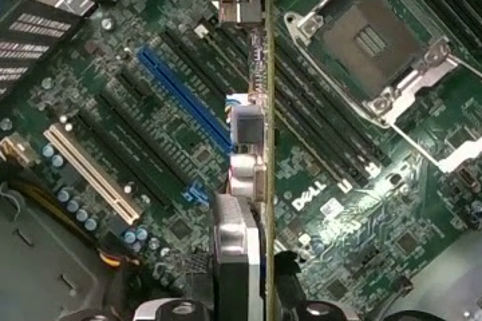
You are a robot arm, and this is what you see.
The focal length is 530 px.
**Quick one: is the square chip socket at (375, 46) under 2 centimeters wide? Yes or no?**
no

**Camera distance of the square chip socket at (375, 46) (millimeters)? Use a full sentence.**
From where the picture was taken, the square chip socket at (375, 46) is about 352 millimeters away.

